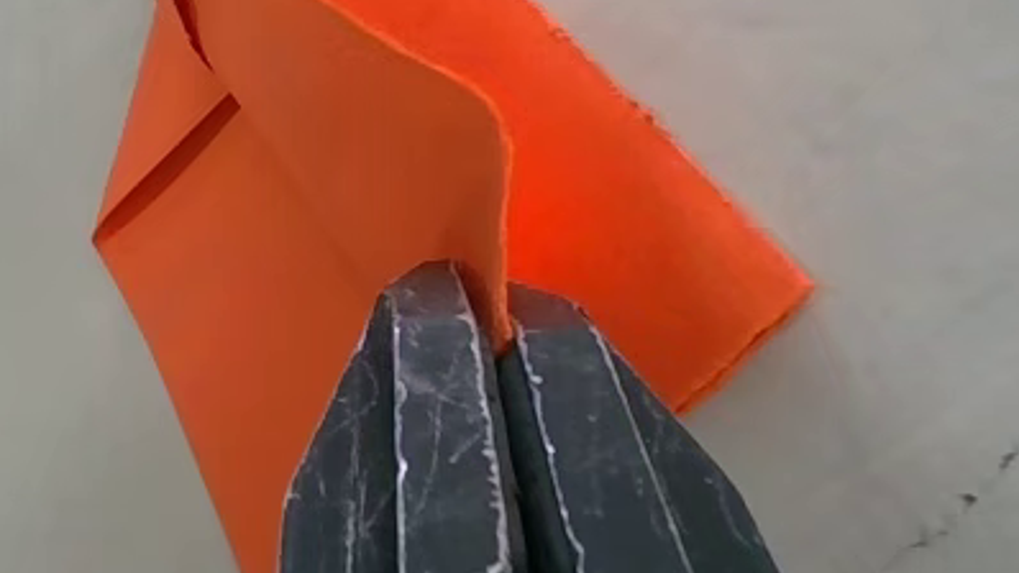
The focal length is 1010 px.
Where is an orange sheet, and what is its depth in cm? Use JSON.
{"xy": [395, 72], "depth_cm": 10.9}
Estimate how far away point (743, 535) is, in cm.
6.2
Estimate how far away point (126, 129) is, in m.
0.176
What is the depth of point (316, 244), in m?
0.129
